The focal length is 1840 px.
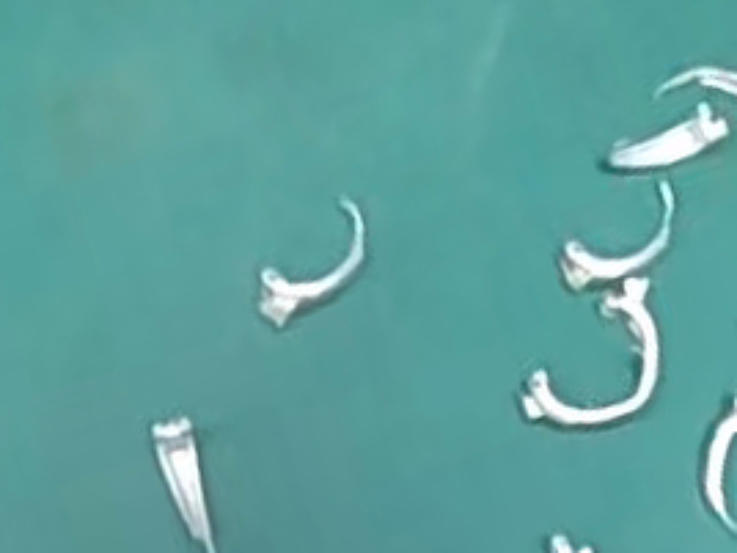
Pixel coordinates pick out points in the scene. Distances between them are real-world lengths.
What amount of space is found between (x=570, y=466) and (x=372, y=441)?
32 mm

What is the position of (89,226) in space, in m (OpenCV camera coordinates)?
(-0.047, -0.008, 0.311)

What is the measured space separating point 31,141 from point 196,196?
31mm

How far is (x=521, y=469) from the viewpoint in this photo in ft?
0.958

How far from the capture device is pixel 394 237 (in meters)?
0.311

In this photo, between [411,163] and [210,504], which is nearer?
[210,504]

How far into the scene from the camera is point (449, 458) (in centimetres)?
29.2

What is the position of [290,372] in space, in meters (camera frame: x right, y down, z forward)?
(-0.013, 0.016, 0.298)

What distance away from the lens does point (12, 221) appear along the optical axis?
31.1 cm

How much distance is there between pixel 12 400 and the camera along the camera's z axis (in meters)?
0.294

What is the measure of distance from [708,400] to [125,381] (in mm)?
94

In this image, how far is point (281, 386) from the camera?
297 millimetres

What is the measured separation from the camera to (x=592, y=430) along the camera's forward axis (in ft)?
0.969

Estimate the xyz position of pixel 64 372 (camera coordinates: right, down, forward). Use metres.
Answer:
(-0.050, 0.016, 0.297)

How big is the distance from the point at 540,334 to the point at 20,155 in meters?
0.095

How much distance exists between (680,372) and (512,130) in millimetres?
53

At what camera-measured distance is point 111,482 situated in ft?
0.942

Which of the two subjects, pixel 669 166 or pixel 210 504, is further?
pixel 669 166

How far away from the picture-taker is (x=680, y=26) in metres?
0.337

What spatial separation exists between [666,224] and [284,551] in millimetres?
86
